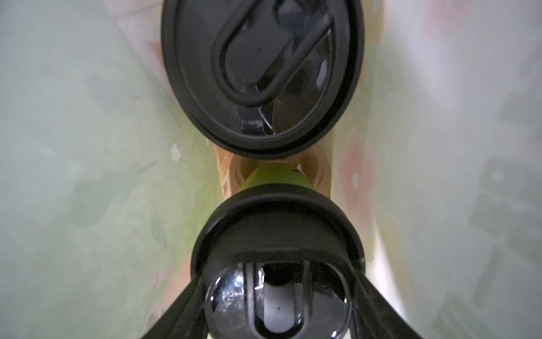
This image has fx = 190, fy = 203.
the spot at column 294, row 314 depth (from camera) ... 7.7 centimeters
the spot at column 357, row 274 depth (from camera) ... 8.6 centimeters
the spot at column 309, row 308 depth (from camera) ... 7.8 centimeters
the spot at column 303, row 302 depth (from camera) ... 7.6 centimeters
